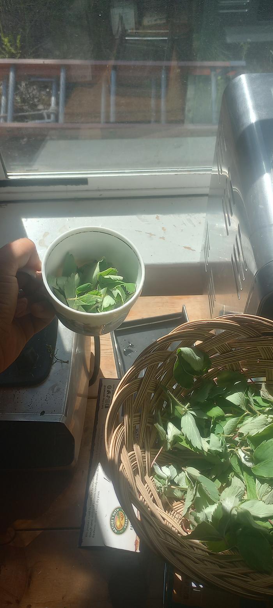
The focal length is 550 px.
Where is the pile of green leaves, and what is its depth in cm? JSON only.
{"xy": [90, 286], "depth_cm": 48.7}
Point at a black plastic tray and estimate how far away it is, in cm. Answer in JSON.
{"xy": [141, 337], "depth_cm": 64.5}
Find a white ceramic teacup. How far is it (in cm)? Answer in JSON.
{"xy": [88, 253], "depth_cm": 51.2}
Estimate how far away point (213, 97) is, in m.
0.664
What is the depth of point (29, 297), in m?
0.496
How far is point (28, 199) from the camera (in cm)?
76.8
